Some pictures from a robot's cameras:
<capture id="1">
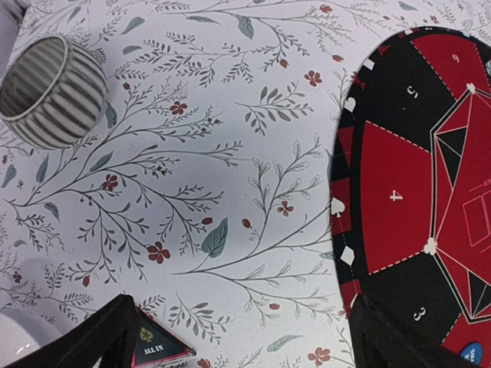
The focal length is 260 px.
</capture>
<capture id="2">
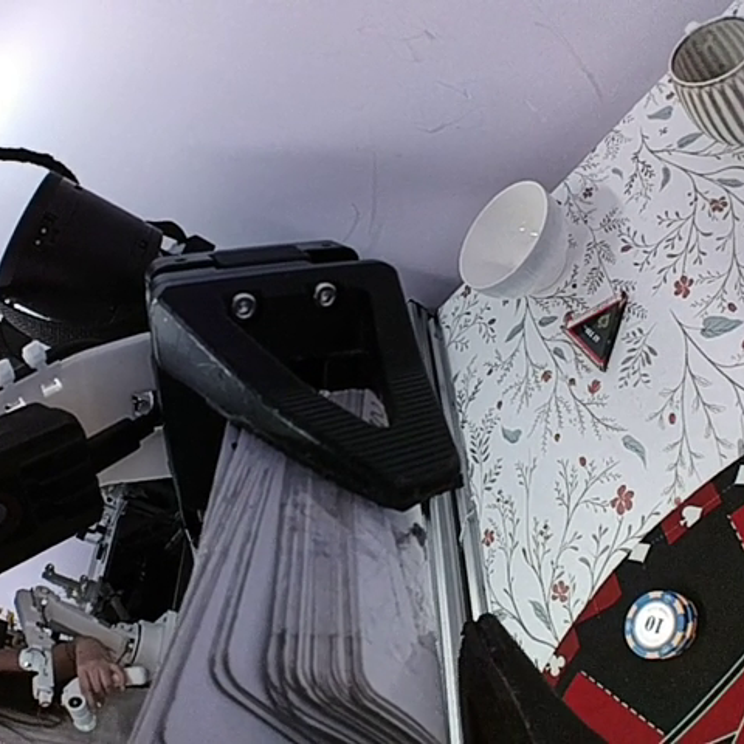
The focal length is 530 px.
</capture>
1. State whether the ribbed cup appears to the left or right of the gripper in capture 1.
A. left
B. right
A. left
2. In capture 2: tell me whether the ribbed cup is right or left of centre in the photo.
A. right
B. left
A. right
